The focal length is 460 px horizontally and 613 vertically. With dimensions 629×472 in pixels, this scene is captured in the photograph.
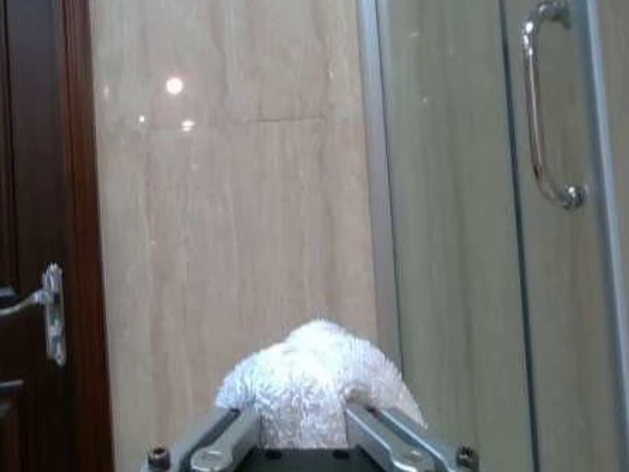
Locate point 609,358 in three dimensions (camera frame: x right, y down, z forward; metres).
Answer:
(0.277, 0.087, 0.457)

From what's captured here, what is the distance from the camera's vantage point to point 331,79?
0.889m

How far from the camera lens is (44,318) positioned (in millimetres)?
844

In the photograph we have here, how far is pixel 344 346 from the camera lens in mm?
190

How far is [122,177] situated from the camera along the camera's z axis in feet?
2.629

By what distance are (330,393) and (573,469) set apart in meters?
0.426

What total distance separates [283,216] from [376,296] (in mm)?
205

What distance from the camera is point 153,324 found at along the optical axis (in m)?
0.800

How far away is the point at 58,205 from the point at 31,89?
181mm

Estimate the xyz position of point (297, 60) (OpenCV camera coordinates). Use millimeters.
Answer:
(-34, -250, 879)

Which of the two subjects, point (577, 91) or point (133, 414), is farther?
point (133, 414)

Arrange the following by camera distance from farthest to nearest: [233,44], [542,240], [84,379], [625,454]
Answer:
[233,44] → [84,379] → [542,240] → [625,454]

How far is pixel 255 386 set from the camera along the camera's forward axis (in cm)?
17.6

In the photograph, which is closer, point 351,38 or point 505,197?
point 505,197

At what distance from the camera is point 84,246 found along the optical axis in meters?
0.767

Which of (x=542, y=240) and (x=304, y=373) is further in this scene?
(x=542, y=240)

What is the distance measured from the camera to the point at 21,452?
83.1 cm

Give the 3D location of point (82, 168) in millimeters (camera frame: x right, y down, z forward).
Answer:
(-406, -89, 774)

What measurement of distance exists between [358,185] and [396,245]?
11.0 cm

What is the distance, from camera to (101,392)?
2.500 feet

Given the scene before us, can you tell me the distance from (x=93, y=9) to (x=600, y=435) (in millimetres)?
883

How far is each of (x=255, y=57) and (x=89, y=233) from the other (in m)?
0.386

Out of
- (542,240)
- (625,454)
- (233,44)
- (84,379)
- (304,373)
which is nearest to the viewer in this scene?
(304,373)
